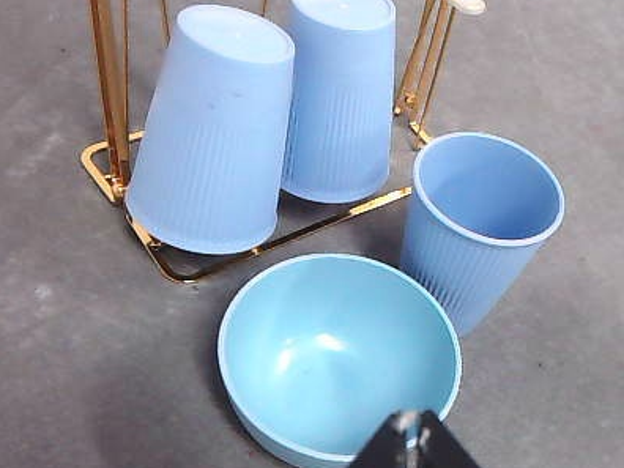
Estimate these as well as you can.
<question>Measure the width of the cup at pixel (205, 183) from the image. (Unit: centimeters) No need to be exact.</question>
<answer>It measures about 7cm.</answer>
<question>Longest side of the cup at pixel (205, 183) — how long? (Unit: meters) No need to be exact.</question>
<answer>close to 0.12m</answer>
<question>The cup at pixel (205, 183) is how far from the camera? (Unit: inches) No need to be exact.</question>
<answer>14in.</answer>
